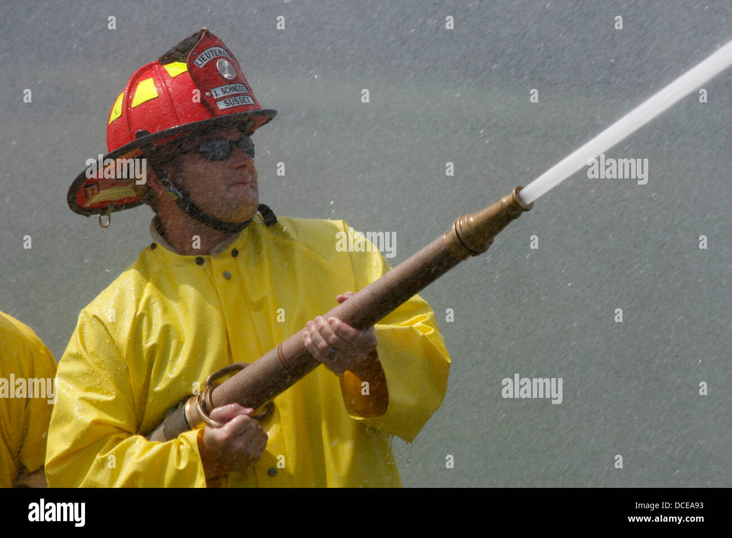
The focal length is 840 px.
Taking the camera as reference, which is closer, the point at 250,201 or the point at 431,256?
the point at 431,256

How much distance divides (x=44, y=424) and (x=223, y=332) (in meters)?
1.11

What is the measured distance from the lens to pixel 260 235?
3.43m

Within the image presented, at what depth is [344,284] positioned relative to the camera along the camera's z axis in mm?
3322

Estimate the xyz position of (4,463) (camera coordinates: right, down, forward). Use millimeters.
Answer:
(-1554, 839, 3613)

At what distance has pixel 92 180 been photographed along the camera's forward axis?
145 inches

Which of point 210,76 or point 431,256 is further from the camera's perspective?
point 210,76

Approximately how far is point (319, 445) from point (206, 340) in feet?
1.94

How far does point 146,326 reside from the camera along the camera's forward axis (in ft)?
10.4

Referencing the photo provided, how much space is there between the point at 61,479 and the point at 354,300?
1270 mm

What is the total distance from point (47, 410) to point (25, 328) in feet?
1.29

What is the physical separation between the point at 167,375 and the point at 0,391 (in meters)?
0.97

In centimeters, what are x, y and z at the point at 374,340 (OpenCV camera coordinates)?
(3, 25, 291)

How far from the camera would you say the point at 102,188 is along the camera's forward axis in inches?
146

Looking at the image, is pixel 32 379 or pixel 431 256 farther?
pixel 32 379

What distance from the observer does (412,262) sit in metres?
2.73

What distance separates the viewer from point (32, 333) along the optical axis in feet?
12.6

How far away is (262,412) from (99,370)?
625 millimetres

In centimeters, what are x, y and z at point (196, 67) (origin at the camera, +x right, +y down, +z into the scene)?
(-70, -83, 345)

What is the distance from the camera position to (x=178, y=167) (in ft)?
11.1
